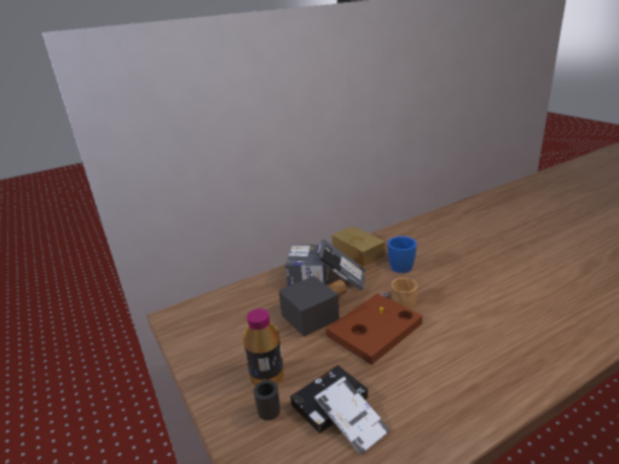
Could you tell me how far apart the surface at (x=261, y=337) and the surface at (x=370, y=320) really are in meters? About 0.20 m.
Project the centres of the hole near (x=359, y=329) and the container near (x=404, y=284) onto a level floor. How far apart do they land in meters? About 0.13 m.
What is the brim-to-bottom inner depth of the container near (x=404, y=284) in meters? About 0.03 m.
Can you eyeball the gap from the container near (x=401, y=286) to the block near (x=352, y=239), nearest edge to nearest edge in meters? About 0.11 m.
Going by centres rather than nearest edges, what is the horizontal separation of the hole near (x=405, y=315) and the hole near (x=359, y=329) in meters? About 0.08 m.
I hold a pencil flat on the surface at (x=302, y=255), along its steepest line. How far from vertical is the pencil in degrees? About 90°.
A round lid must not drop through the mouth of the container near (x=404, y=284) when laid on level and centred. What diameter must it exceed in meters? About 0.04 m.
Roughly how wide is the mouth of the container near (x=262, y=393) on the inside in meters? About 0.02 m.
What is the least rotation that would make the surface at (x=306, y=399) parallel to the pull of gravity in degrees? About 90°.
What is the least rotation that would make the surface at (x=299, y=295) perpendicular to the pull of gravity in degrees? About 0°.
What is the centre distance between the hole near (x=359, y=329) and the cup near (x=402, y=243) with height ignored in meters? About 0.22 m.
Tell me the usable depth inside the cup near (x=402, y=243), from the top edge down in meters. About 0.05 m.
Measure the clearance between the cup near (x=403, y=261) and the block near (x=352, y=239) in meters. About 0.03 m.
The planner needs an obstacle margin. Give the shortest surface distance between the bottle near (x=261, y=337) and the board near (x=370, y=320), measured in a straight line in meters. About 0.09 m.
